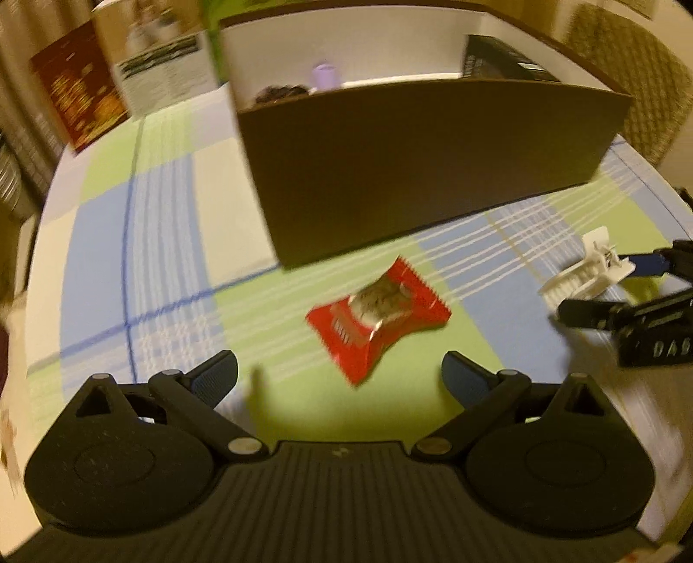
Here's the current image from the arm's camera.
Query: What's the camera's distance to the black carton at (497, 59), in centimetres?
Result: 26.5 cm
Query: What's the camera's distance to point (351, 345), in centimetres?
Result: 16.8 cm
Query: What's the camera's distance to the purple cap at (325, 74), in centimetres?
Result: 30.9 cm
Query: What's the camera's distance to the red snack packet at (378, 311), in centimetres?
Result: 17.1 cm
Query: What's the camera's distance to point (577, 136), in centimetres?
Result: 19.0 cm
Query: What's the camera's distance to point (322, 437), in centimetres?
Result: 15.8 cm
